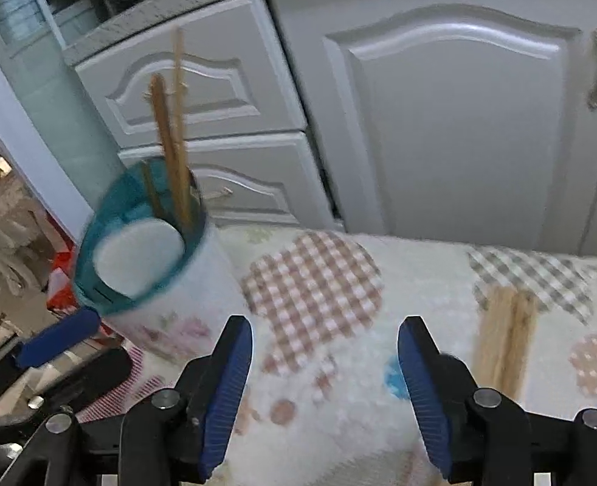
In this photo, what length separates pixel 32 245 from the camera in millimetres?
1336

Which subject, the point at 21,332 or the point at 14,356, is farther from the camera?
the point at 21,332

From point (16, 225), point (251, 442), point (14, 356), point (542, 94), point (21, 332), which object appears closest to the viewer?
point (14, 356)

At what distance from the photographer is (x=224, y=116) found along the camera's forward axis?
0.57 meters

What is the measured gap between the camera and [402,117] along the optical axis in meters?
0.48

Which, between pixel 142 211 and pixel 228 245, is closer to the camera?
pixel 142 211

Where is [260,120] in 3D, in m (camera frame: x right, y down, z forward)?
(-0.059, -0.187, 0.551)

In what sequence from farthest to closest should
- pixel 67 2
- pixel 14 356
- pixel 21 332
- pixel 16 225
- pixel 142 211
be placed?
pixel 21 332, pixel 16 225, pixel 67 2, pixel 142 211, pixel 14 356

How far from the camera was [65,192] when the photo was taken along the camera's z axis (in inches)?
26.26

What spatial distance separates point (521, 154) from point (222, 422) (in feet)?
1.68

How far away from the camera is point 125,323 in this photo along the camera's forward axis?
222mm

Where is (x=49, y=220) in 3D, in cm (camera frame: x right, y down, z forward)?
(-71.8, -5.7, 90.5)

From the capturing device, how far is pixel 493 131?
0.44 meters

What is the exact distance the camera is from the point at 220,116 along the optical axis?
22.64 inches

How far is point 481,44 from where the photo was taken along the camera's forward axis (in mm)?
356

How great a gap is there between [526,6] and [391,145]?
0.922 feet

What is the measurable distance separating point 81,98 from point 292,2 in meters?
0.55

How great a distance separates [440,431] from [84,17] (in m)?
0.94

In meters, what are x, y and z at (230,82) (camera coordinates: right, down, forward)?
(-0.103, -0.236, 0.513)

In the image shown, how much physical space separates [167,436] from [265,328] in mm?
244

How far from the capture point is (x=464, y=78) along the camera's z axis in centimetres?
39.9

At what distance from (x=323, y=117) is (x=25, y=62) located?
62.1 centimetres

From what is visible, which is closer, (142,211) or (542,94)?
(142,211)
